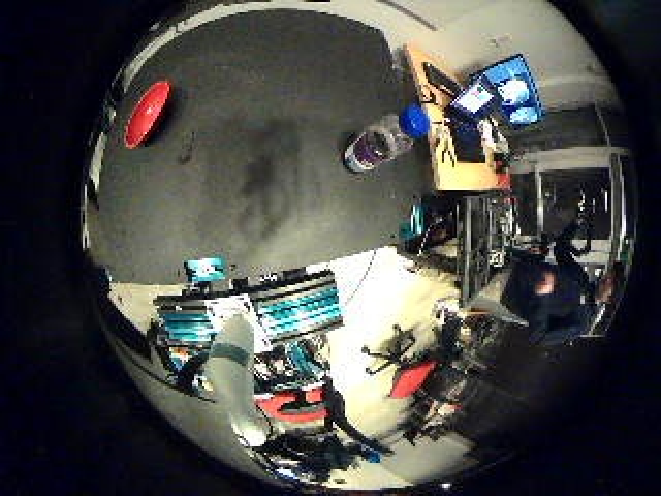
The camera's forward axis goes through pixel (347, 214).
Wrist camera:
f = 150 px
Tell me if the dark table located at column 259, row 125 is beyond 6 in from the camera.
yep
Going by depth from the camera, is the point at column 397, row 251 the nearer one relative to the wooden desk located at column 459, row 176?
nope
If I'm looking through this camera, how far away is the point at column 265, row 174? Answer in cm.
about 28.0 cm
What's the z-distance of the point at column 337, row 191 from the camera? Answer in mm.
about 342 mm
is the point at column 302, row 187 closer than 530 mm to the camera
yep
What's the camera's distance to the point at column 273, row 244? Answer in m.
about 0.283 m
